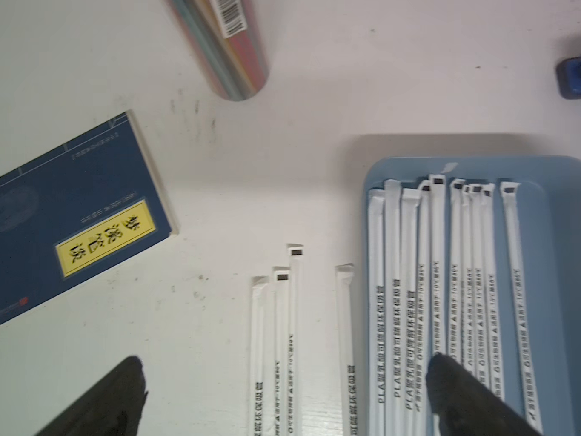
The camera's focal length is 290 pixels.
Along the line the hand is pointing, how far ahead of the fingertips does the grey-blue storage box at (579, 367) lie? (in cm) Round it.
About 9 centimeters.
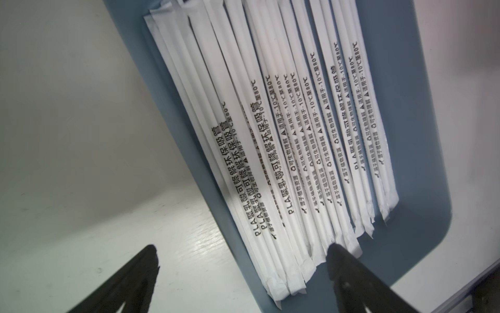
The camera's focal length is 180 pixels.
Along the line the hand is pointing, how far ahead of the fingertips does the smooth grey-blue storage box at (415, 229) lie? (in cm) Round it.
About 6 centimeters.
